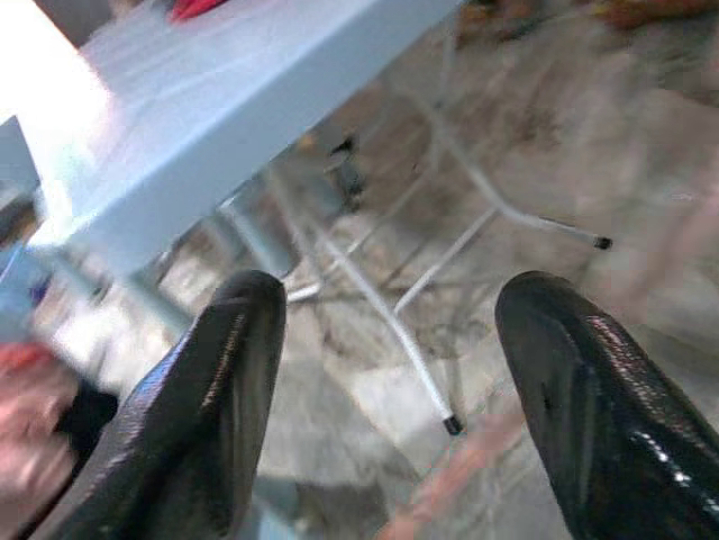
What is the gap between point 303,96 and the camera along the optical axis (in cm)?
27.8

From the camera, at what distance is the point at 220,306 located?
0.078 m

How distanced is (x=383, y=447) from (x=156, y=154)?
771 mm

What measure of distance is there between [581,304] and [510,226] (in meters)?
1.080

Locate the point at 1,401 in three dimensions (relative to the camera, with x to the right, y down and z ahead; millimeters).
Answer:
(-298, 107, 375)

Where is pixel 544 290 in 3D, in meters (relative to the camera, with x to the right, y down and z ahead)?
(0.034, 0.004, 0.086)

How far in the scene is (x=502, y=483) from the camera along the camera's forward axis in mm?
775

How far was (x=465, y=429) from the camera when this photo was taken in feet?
2.790

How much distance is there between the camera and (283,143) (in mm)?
283

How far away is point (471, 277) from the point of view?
1.059 meters

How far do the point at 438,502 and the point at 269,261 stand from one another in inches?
30.30

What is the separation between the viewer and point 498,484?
30.57 inches

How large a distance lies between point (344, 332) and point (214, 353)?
1.050 m

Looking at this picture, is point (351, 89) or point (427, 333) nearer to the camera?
point (351, 89)

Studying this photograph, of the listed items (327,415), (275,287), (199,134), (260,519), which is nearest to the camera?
(275,287)

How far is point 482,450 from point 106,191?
0.757 meters

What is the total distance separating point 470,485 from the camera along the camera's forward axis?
79.1cm

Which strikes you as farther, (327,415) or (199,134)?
(327,415)

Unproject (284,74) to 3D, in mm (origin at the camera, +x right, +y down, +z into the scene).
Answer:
(-47, -114, 268)

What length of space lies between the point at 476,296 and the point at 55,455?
83.3 centimetres

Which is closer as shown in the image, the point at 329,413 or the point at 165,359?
the point at 165,359

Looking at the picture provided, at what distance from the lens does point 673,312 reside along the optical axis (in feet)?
2.748

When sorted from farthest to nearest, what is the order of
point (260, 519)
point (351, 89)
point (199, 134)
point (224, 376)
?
point (260, 519) → point (351, 89) → point (199, 134) → point (224, 376)
